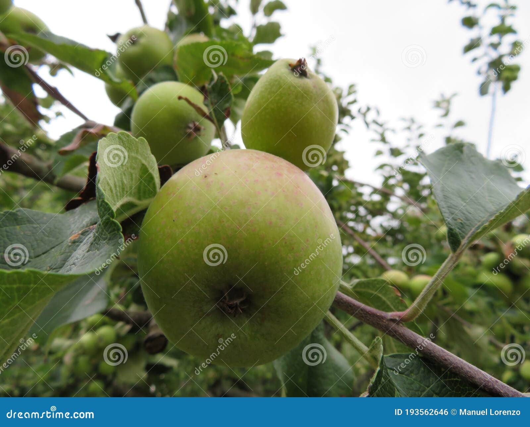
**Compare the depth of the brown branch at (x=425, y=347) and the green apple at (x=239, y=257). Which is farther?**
The brown branch

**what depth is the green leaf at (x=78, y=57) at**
About 20.4 cm

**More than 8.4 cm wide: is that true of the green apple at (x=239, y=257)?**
Nope

